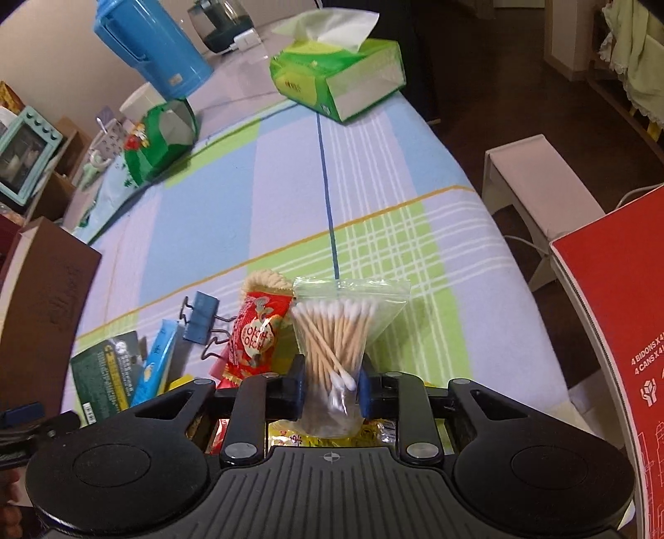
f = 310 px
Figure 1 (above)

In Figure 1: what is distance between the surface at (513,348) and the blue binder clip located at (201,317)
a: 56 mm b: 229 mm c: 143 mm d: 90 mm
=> b
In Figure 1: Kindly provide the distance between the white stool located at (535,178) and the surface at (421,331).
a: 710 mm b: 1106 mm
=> a
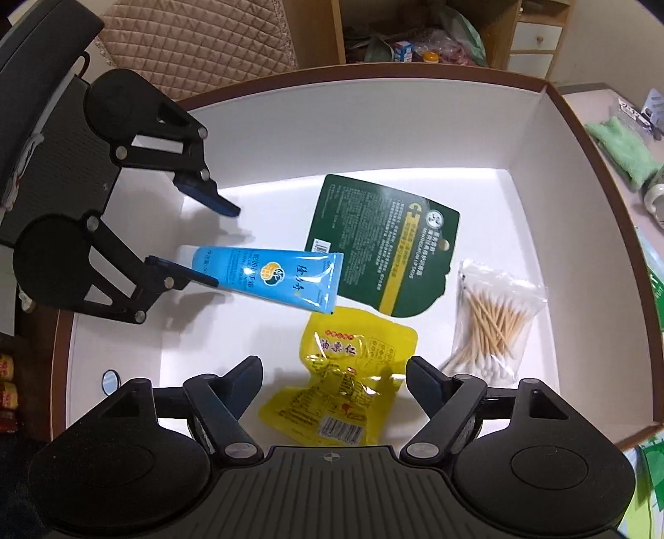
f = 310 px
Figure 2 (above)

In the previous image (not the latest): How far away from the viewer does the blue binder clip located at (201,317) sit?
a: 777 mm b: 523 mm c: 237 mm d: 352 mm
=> c
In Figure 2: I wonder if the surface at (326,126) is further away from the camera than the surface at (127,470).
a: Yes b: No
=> a
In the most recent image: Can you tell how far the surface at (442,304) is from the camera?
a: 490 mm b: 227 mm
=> b
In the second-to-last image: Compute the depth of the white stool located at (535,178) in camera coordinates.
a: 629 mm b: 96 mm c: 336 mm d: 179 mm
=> a
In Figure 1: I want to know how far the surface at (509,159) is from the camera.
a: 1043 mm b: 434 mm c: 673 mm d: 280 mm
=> c
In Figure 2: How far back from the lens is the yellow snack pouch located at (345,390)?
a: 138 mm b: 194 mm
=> b
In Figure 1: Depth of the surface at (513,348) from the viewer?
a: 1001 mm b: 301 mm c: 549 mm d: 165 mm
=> d
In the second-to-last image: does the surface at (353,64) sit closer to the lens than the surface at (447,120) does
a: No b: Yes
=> b
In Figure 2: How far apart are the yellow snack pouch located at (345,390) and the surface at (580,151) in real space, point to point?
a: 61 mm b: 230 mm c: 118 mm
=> b
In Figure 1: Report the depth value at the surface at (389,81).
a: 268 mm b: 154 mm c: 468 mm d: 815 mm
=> a
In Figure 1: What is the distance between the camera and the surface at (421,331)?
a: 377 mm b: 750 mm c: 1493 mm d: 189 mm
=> d
